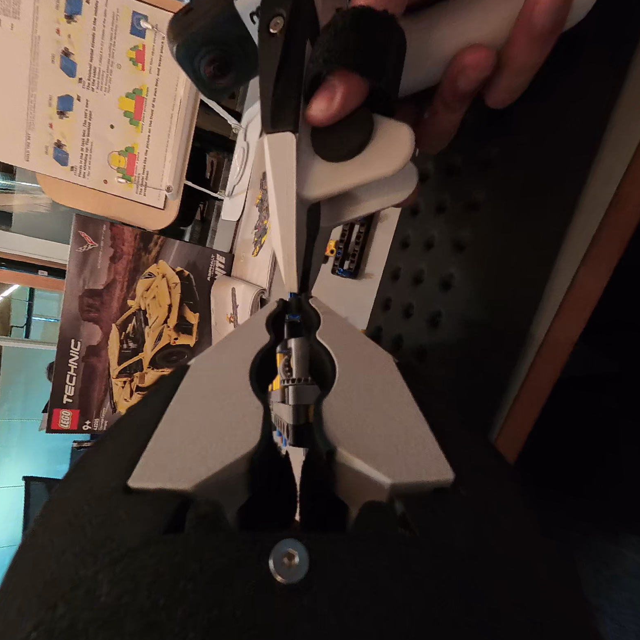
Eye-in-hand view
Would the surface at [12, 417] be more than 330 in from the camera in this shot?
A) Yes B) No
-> B) No
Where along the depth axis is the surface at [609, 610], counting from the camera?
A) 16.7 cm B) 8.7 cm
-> A) 16.7 cm
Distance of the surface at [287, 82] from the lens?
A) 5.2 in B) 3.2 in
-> A) 5.2 in
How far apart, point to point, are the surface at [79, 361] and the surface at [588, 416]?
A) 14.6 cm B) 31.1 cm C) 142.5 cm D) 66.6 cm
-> D) 66.6 cm
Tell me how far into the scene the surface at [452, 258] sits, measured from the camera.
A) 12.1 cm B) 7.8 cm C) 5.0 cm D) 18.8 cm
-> D) 18.8 cm
